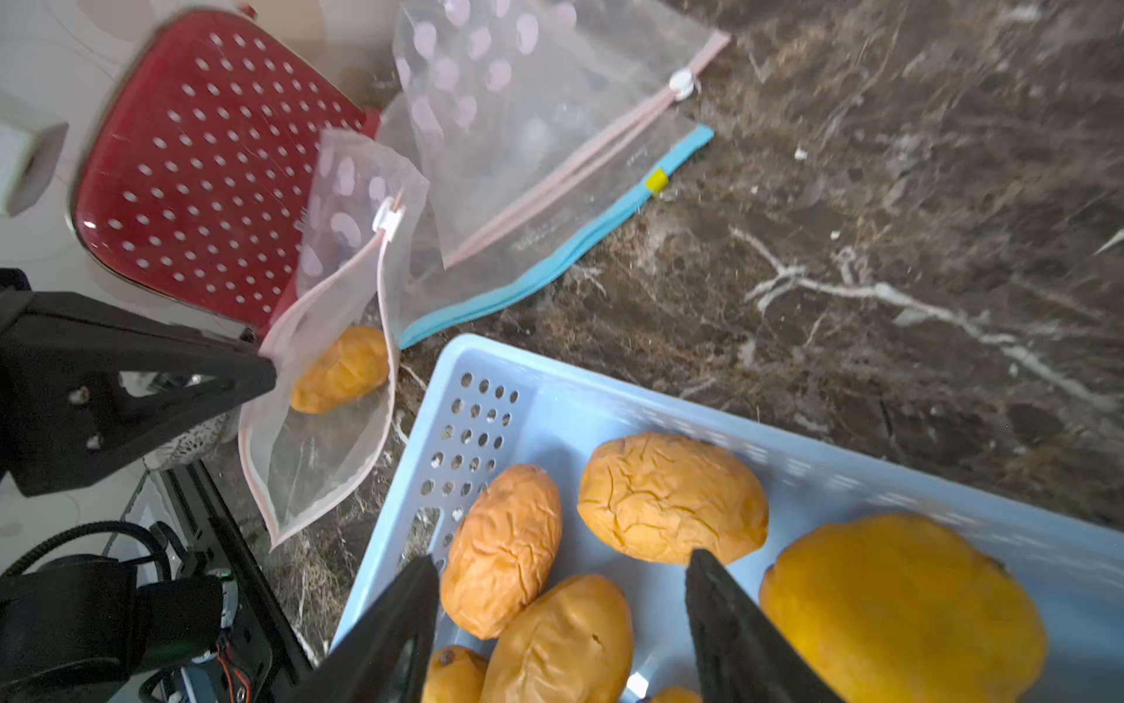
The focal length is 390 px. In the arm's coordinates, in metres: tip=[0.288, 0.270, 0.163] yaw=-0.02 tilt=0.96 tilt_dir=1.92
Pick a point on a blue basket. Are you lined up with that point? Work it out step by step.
Blue basket: pixel (509, 408)
Spot straight below the gripper: (664, 555)
Error right in the picture ≈ -0.100 m
Error up in the picture ≈ 0.079 m
Picture right, in the arm's axes = (cos(yaw), sin(yaw)) = (cos(-0.02), sin(-0.02)) = (1.000, -0.020)
Picture up, in the arm's axes = (-sin(yaw), cos(yaw)) = (0.020, 1.000)
Move = error right × picture right + error up × picture up = -0.100 × (1.000, -0.020) + 0.079 × (0.020, 1.000) = (-0.098, 0.081) m
Target = tip + move = (0.288, 0.270) + (-0.098, 0.081) = (0.190, 0.351) m
Distance to move = √((-0.098)² + 0.081²) = 0.127 m
Lined up (within 0.02 m)? 0.127 ≥ 0.02, so no
